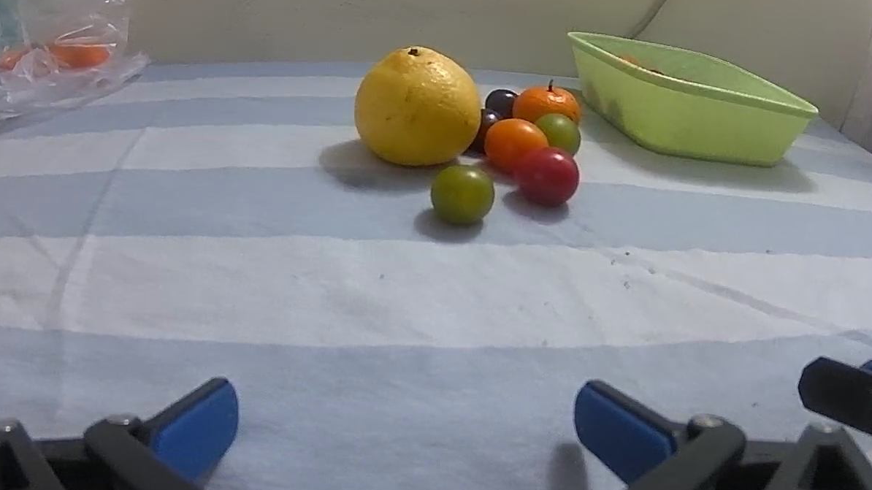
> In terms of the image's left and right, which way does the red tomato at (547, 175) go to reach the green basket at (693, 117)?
right
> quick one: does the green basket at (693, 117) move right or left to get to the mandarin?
left
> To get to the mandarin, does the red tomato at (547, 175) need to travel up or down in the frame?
up
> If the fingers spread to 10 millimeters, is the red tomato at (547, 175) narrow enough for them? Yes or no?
No
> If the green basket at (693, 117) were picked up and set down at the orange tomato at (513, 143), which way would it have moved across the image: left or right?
left
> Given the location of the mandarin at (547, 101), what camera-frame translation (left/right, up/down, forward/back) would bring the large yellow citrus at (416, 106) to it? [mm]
77 to the right, then 21 up, then 55 forward
